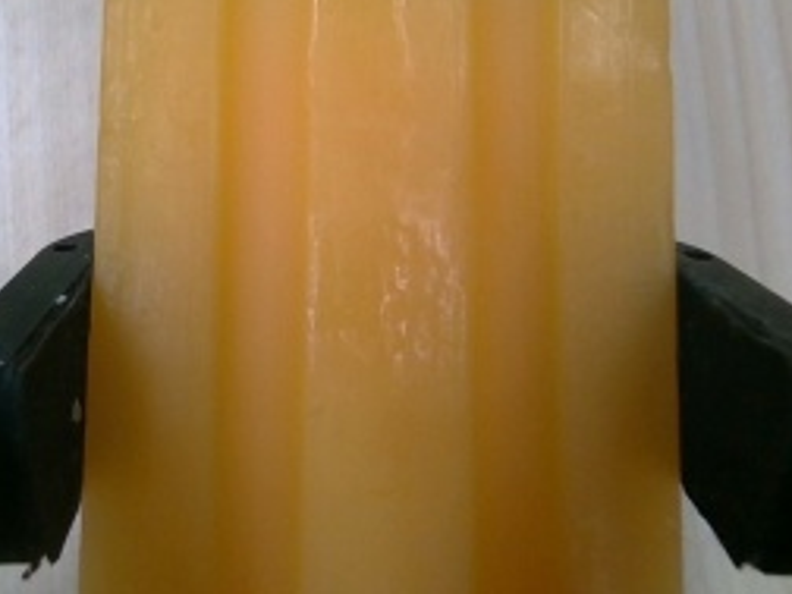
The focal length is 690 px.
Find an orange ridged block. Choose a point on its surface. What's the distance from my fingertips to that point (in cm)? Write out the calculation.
Where the fingertips would meet: pixel (354, 256), depth ≈ 11.2 cm
Orange ridged block: pixel (381, 350), depth ≈ 7.5 cm
Forward = object depth - fingertip depth = 7.5 - 11.2 = -3.7 cm
Right of the fingertips ≈ 0.0 cm
Down from the fingertips ≈ 0.8 cm
Total distance = √(forward² + right² + down²) = √((-3.7)² + 0.0² + 0.8²) = 3.8 cm
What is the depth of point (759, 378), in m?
0.07
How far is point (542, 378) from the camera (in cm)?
7.7
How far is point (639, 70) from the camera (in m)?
0.08
